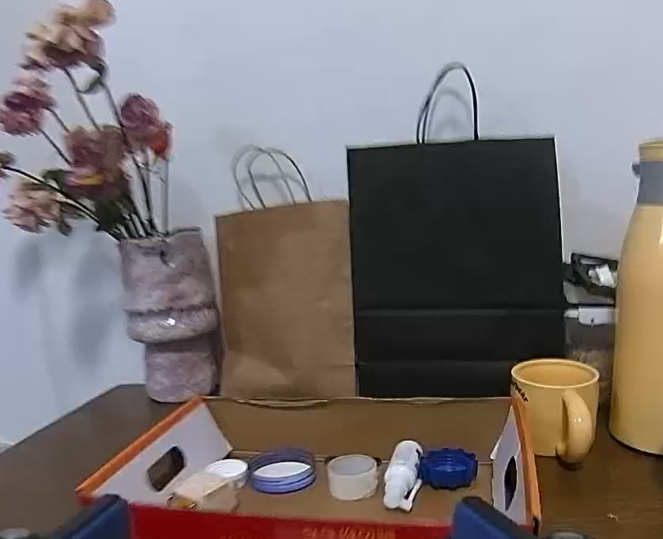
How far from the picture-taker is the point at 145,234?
0.797m

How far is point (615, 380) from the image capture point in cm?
56.5

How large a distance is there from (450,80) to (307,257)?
308 millimetres

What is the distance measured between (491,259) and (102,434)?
0.531m

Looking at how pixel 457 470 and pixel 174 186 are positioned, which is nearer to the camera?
pixel 457 470

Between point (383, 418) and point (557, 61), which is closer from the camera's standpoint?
point (383, 418)

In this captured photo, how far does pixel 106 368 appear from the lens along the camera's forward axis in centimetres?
96.5

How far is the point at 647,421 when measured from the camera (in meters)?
0.515

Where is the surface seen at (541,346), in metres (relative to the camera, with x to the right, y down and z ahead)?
(0.246, 0.083, 0.652)

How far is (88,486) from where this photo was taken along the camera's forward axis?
0.395m

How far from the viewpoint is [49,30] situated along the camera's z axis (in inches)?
21.47

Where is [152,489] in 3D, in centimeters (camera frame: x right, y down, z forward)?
(-15.4, 18.7, 46.4)

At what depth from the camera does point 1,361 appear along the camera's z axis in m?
1.036

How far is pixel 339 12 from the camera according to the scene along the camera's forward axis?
778 mm

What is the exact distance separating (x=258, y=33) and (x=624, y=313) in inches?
24.25

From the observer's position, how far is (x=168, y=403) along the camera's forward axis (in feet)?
2.633

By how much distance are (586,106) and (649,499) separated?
0.502 meters

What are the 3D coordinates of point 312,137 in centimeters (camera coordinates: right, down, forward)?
(-2.5, -18.6, 81.3)

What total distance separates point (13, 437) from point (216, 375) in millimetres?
571

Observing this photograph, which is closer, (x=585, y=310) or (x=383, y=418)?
(x=383, y=418)

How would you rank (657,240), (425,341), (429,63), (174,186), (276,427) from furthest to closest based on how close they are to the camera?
(174,186) → (429,63) → (425,341) → (276,427) → (657,240)

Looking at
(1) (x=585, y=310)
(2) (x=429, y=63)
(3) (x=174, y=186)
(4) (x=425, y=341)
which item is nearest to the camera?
(1) (x=585, y=310)

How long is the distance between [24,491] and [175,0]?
734mm
